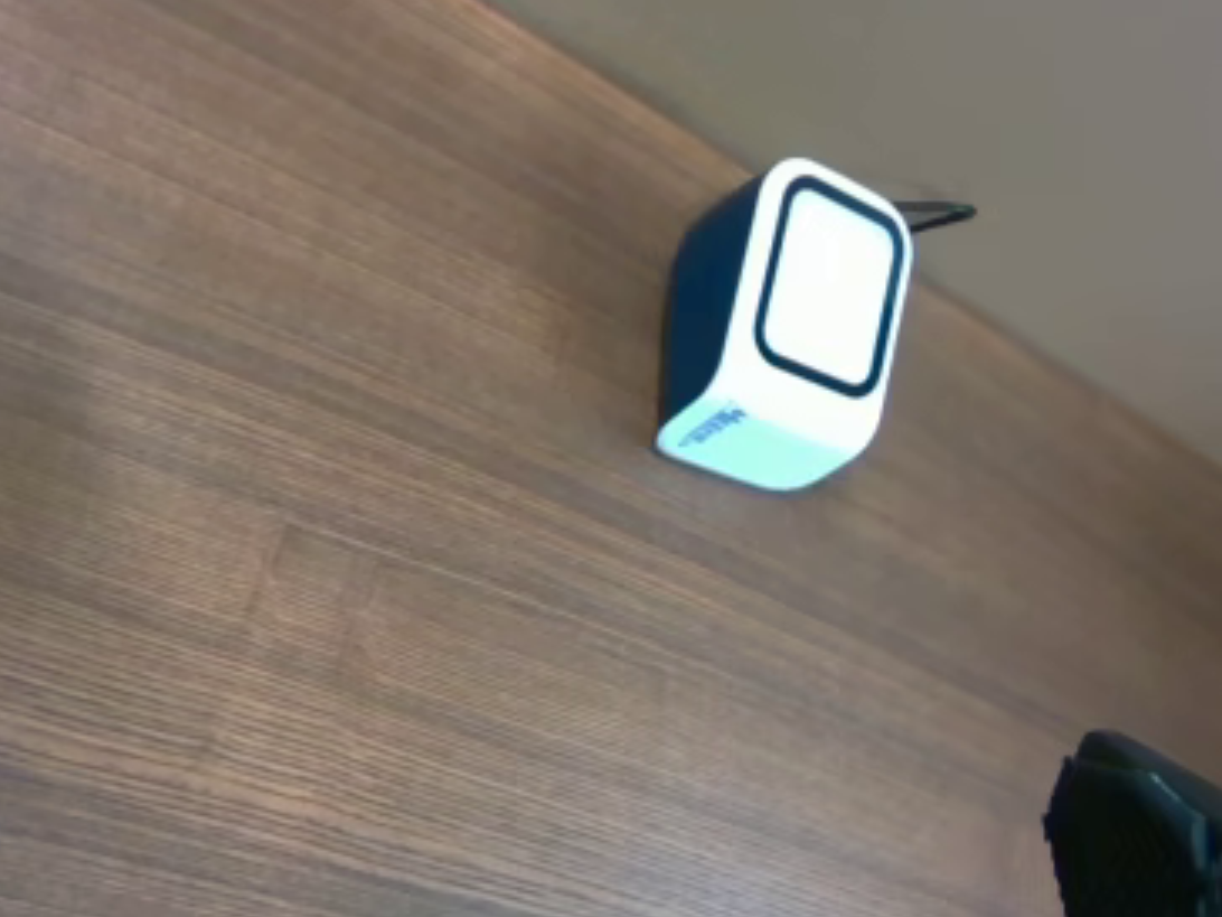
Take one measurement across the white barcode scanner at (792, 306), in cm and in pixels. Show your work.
True size: about 13.7 cm
Opposite edges: (720, 470), (848, 181)
Size in the image = sqrt((848 - 720)^2 + (470 - 181)^2) = 316 px
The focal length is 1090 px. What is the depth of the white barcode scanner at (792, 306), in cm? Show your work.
Depth = focal length * true size / size in the image = 1090 * 13.7 / 316 = 47.3 cm
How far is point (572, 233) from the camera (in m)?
0.505
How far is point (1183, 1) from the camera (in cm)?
46.1
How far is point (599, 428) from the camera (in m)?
0.474
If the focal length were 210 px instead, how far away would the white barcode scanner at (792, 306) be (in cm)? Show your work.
Depth = focal length * true size / size in the image = 210 * 13.7 / 316 = 9.1 cm
